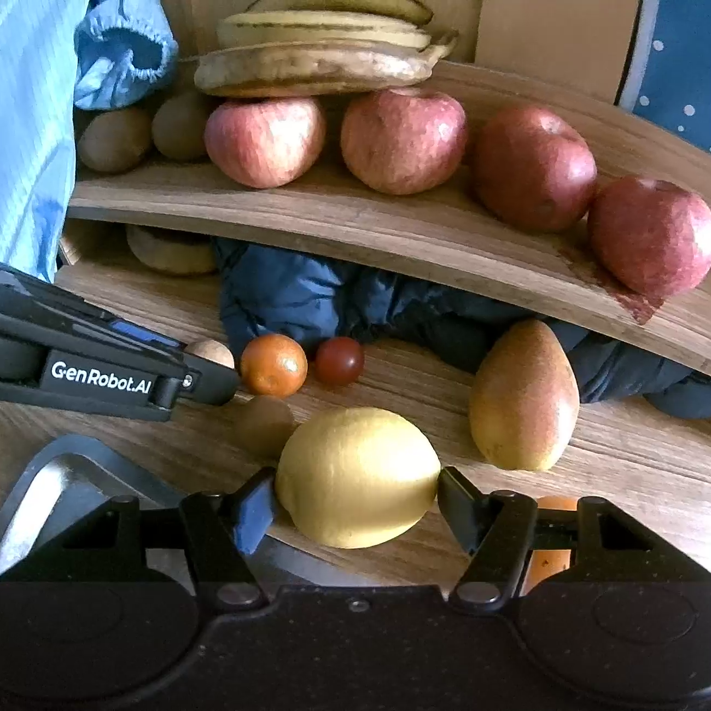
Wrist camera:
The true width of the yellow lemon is 2.1 in.
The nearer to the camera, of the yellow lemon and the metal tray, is the yellow lemon.
